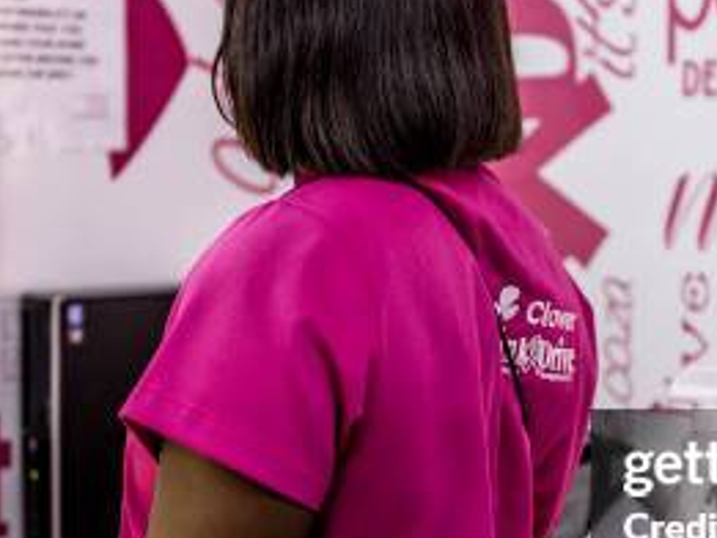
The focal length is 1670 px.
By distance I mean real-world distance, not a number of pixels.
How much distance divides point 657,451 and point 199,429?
4.77ft

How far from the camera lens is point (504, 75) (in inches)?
51.4

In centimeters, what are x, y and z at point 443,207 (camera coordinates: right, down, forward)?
(6, -5, 126)

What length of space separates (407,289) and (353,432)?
0.35ft

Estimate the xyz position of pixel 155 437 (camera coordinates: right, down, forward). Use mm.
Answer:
(-144, 120, 1194)

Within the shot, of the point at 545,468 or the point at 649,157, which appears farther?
the point at 649,157

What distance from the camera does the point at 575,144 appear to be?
9.22 feet

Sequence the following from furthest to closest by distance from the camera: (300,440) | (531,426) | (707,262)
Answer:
1. (707,262)
2. (531,426)
3. (300,440)

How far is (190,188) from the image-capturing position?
296 cm

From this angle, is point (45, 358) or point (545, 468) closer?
point (545, 468)

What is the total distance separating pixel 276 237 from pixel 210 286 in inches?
2.3

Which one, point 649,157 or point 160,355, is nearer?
point 160,355

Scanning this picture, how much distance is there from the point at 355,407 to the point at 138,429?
159mm

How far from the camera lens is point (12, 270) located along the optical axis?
277 cm

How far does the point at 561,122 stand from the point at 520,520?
5.30ft

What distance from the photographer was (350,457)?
117 cm

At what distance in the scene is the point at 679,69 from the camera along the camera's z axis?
8.55 ft

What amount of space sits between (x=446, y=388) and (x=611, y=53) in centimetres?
164

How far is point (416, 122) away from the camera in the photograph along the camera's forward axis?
4.06 feet

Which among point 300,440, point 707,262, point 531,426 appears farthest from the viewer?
point 707,262

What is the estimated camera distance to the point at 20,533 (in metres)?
2.81

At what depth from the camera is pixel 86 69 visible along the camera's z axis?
282cm

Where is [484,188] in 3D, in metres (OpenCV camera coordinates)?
(0.10, -0.06, 1.33)
